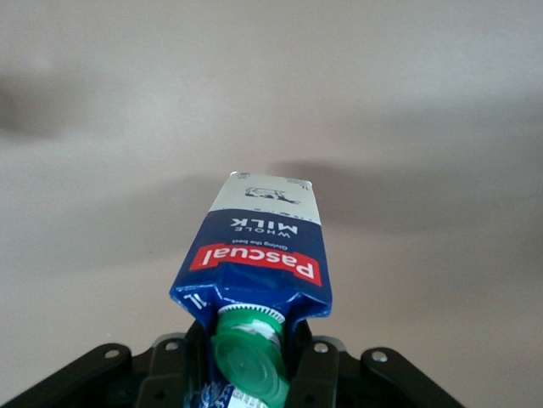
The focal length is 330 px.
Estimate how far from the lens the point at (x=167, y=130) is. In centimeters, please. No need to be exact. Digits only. 41
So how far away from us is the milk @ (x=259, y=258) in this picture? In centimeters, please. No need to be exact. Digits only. 14
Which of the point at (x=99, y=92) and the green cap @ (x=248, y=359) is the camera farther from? point at (x=99, y=92)
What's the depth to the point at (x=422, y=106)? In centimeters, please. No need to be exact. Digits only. 40
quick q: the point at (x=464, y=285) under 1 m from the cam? Yes
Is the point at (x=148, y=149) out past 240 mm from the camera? Yes
